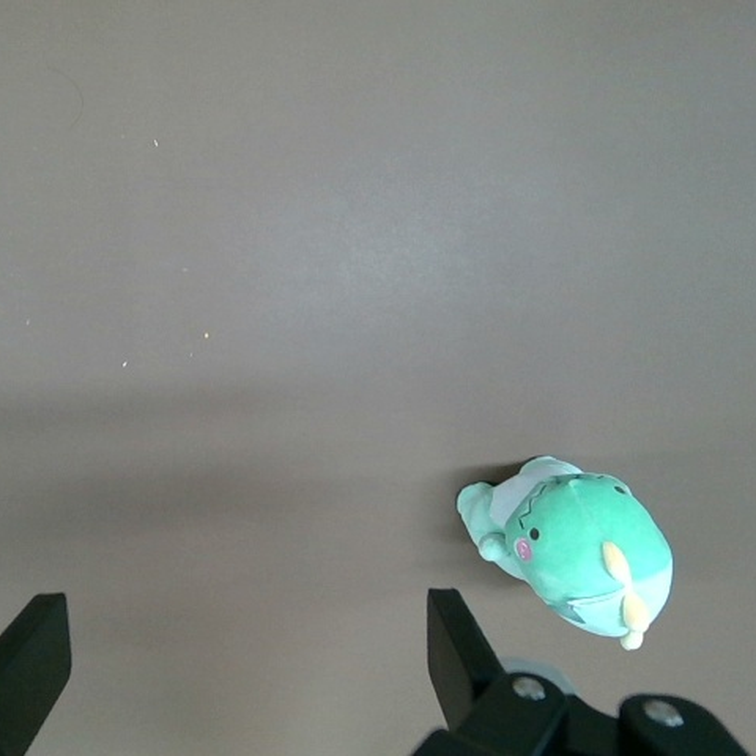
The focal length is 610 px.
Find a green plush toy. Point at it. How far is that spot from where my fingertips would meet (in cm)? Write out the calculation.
Where the fingertips would meet: at (248, 602), depth ≈ 16.4 cm
Green plush toy: at (570, 531), depth ≈ 41.2 cm
Forward = object depth − fingertip depth = 41.2 − 16.4 = 24.8 cm
Right of the fingertips ≈ 20.2 cm
Down from the fingertips ≈ 4.3 cm
Straight-line distance = √(forward² + right² + down²) = √(24.8² + 20.2² + 4.3²) = 32.3 cm
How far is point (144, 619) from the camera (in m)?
0.601
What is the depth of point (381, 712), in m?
0.609
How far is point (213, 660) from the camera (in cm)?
60.5
